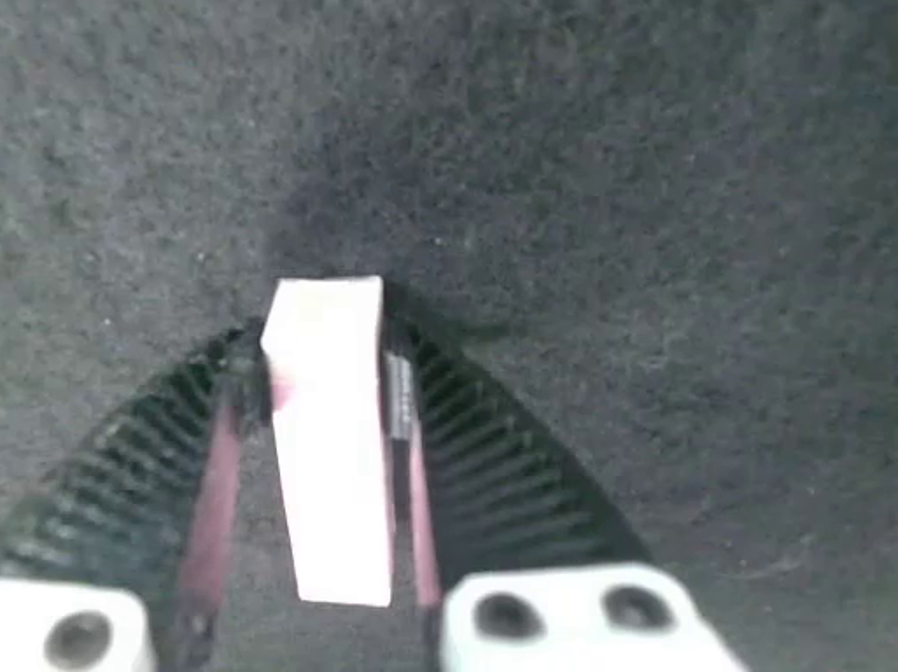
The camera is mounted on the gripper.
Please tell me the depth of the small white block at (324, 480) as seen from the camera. 13 cm
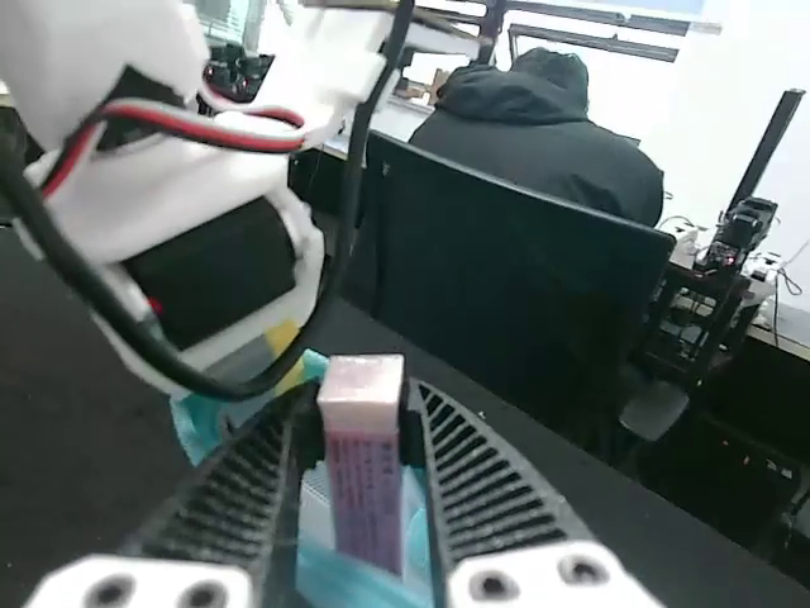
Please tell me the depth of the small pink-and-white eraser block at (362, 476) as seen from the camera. 13 cm
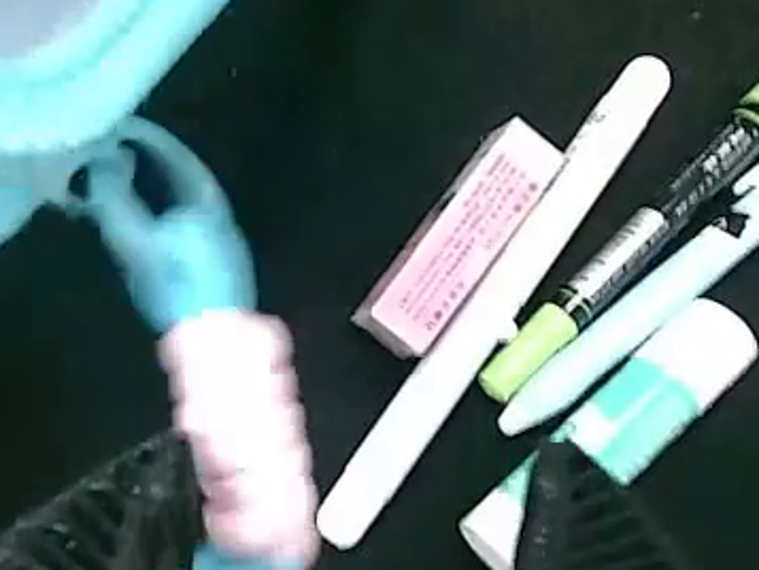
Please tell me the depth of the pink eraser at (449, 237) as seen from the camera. 23 cm
